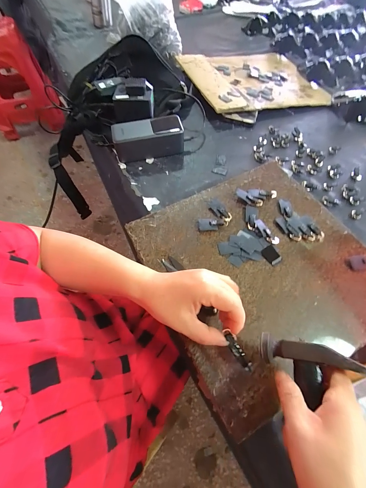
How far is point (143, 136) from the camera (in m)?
0.394
